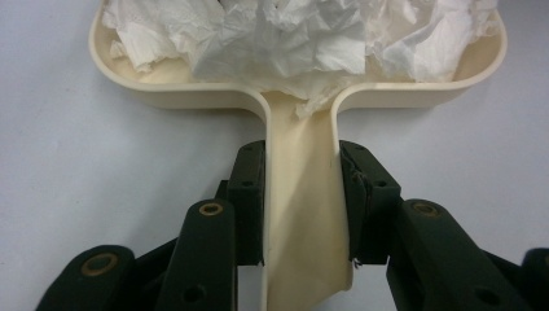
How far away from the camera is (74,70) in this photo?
0.143 meters

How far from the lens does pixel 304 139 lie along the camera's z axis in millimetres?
103

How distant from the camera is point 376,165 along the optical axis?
3.21 inches

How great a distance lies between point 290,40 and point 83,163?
11.0 cm

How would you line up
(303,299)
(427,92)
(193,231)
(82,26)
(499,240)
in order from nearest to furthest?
1. (193,231)
2. (303,299)
3. (427,92)
4. (499,240)
5. (82,26)

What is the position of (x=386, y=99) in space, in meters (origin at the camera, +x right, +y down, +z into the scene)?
(0.043, -0.022, 0.108)

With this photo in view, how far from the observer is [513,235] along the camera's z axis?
0.126 m

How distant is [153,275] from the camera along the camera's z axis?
64 mm

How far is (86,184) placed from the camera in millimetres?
128

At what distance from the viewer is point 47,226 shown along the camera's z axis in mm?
123

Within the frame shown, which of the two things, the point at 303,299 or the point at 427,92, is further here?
the point at 427,92

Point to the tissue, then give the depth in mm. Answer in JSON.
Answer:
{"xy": [291, 39], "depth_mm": 88}

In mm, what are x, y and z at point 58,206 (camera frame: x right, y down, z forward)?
(-97, 23, 125)

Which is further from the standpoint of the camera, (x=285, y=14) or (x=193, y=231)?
(x=285, y=14)

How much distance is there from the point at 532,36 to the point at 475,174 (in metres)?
0.088

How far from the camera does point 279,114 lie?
0.106 meters

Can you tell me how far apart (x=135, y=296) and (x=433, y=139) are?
13.7 centimetres

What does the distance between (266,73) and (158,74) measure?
4.9cm
